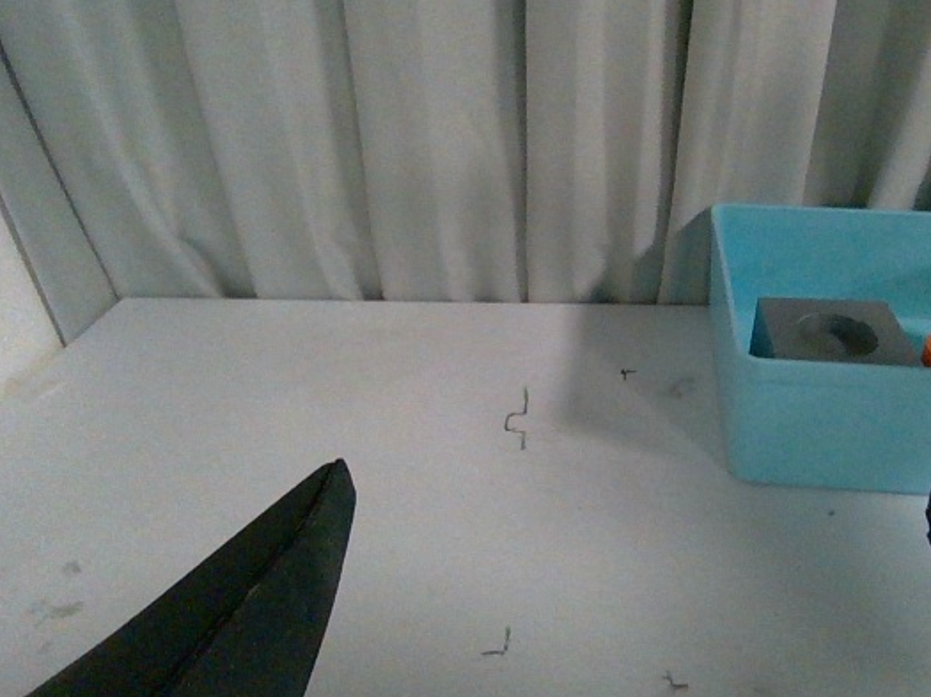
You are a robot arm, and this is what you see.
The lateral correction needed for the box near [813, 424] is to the right.
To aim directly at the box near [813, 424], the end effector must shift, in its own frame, down.
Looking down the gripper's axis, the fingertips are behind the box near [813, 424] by 25.7 centimetres.
